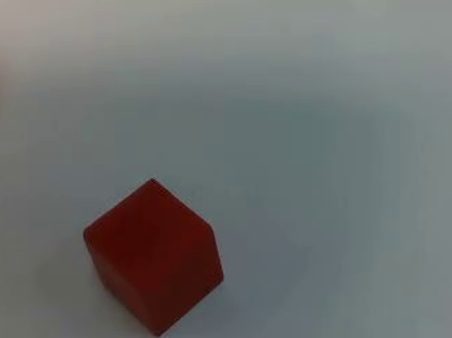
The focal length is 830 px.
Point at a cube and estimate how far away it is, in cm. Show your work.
Position in the image: (155, 256)
Endpoints: (115, 206), (198, 302)
Apparent size = √((198 − 115)² + (302 − 206)²) = 127 px
True size ≈ 6.8 cm
Depth = focal length × true size ÷ apparent size = 830 × 6.8 ÷ 127 = 44.4 cm
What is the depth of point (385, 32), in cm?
57.8
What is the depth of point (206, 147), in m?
0.523
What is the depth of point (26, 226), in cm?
49.4
